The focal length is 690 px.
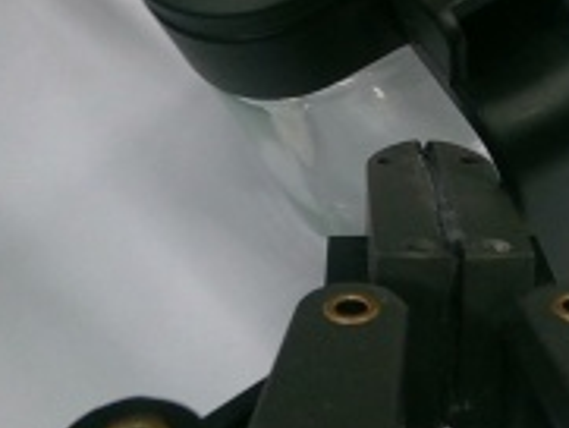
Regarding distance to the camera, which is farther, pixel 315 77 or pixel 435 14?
pixel 315 77

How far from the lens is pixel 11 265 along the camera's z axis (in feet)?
0.599

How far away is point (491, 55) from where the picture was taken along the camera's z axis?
0.073 m

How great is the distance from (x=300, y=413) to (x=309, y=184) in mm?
110

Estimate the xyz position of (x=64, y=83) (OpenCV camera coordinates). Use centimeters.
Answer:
(-6.2, -3.8, 20.2)

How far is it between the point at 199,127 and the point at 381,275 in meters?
0.114

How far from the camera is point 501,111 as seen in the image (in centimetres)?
7.3

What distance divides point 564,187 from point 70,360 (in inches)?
4.92

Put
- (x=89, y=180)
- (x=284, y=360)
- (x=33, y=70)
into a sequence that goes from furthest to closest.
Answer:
(x=33, y=70), (x=89, y=180), (x=284, y=360)

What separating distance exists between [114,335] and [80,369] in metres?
0.010

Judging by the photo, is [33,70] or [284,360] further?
[33,70]

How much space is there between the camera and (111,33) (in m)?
0.205

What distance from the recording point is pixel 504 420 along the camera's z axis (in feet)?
0.250

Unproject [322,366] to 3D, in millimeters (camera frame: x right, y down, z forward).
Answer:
(4, 14, 63)

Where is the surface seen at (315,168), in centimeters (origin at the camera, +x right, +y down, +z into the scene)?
(0.8, -1.1, 16.3)

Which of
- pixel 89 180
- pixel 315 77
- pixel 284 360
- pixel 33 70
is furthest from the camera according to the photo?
pixel 33 70

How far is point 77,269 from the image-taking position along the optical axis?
0.176m

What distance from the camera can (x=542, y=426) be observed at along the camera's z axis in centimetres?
6.6

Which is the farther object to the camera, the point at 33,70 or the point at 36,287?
the point at 33,70

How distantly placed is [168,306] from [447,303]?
0.099 m

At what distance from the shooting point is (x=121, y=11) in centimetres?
20.8

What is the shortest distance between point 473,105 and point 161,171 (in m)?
0.118

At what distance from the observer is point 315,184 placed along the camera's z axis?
16.3 centimetres
